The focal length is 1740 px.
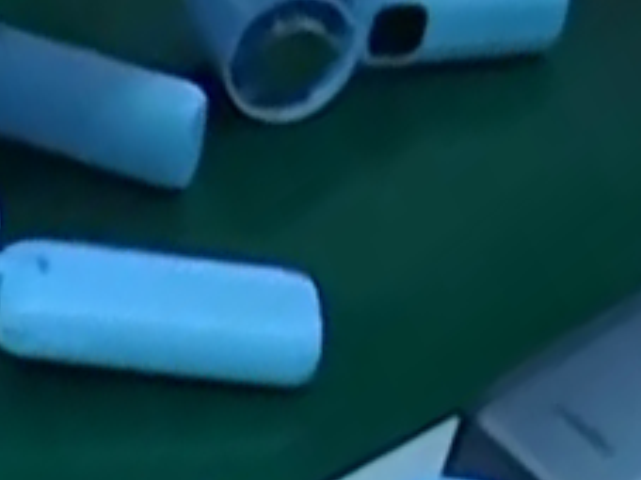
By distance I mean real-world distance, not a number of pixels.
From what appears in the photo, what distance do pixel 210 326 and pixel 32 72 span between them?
0.140m

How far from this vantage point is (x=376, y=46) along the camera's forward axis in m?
0.658

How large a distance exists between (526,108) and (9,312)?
27.6cm

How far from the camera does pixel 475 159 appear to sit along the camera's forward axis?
0.730 m

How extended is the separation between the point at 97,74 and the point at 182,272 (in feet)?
0.338

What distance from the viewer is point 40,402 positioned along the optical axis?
0.529m

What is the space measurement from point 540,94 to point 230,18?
140mm

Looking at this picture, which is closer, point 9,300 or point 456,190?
point 9,300

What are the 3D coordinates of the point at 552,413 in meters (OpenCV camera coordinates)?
(0.060, 0.045, 0.453)

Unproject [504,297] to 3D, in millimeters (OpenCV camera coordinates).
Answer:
(76, 24, 724)

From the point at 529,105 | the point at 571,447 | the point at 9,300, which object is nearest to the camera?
the point at 571,447

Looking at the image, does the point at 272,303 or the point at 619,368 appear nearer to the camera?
the point at 619,368

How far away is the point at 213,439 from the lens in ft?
1.709

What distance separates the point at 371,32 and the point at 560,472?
0.252m

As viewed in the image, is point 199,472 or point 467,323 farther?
point 467,323

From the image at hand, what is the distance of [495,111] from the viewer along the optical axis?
718mm

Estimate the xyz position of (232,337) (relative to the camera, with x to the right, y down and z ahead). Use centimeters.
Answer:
(-2.6, 2.9, 51.4)

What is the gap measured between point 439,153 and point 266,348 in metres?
0.247

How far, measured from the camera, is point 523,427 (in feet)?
1.476

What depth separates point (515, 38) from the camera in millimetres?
700

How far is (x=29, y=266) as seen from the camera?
20.18 inches

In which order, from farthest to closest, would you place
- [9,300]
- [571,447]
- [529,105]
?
[529,105]
[9,300]
[571,447]

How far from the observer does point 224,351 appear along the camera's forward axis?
1.683 feet
